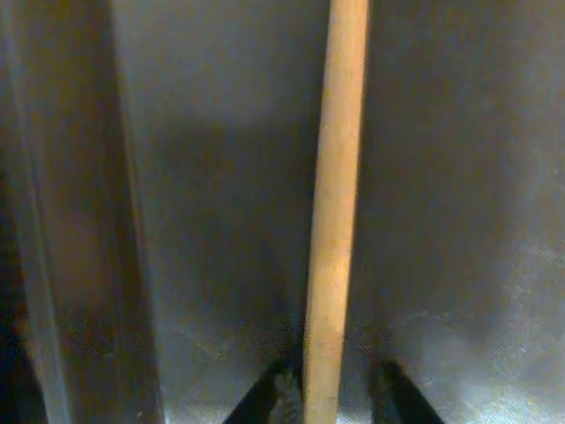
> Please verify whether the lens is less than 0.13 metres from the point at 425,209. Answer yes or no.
yes
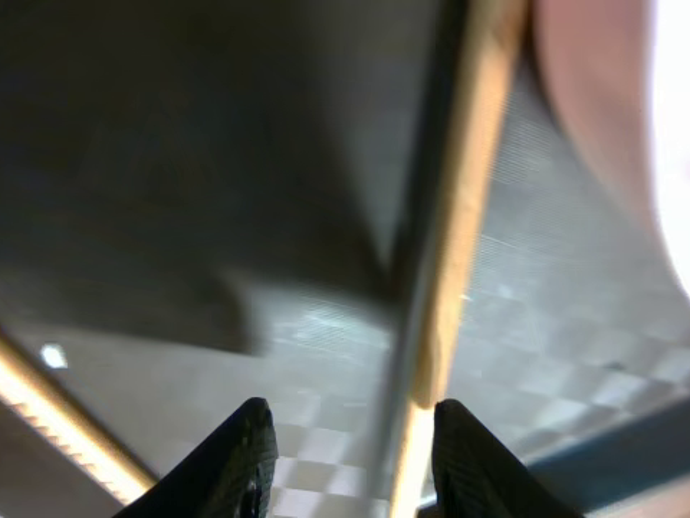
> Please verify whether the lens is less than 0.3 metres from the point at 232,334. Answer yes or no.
yes
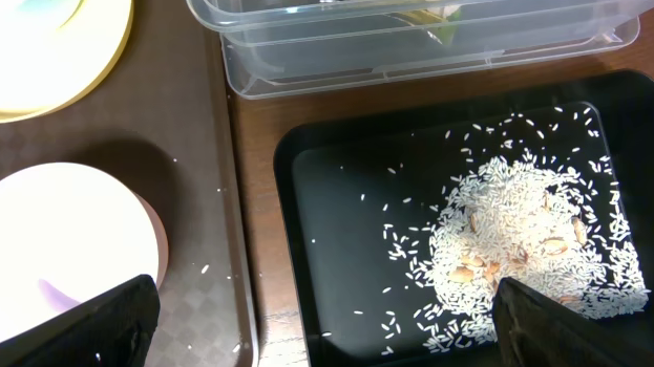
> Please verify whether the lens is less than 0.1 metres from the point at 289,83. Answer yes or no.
no
